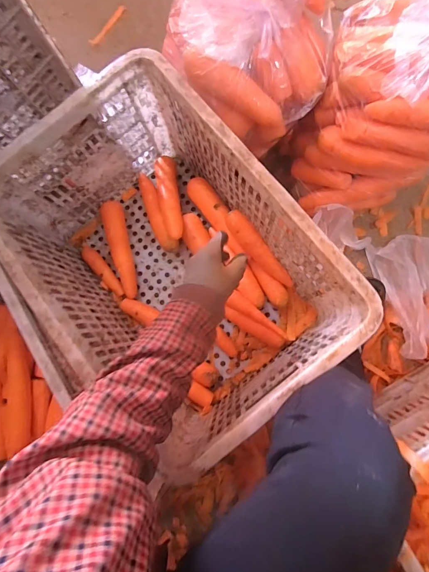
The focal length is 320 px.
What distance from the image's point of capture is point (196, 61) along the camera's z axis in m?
0.45

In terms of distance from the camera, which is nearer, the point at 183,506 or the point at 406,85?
the point at 406,85

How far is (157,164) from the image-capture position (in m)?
0.68

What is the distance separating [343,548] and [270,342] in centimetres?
39.1

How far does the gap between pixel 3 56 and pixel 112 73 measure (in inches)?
6.98

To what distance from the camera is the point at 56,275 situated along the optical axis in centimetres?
51.7

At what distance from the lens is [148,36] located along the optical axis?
2.457ft

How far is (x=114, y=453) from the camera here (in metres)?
0.28

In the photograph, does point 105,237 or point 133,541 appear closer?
point 133,541

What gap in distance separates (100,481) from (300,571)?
0.593 ft

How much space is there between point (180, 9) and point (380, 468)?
601 mm

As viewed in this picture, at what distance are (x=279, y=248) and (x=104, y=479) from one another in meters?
0.43

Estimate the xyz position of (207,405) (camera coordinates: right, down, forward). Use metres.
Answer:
(-0.014, 0.230, 0.615)

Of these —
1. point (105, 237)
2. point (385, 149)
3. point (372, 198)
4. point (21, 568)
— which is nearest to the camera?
point (21, 568)

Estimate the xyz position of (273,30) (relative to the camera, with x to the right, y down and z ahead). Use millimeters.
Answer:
(81, -355, 442)

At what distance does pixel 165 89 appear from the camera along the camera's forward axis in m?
0.49

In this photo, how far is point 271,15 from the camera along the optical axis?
0.44 meters

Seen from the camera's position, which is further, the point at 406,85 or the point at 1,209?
the point at 1,209

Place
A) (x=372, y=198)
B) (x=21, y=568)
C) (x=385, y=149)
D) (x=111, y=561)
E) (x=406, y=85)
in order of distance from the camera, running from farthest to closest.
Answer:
(x=372, y=198) → (x=385, y=149) → (x=406, y=85) → (x=111, y=561) → (x=21, y=568)

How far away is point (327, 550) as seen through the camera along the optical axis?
0.25 m

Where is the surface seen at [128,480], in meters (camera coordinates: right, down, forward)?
(-0.069, 0.156, 0.257)

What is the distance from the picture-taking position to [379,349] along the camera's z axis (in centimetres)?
64.6

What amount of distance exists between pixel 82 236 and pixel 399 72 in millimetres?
633
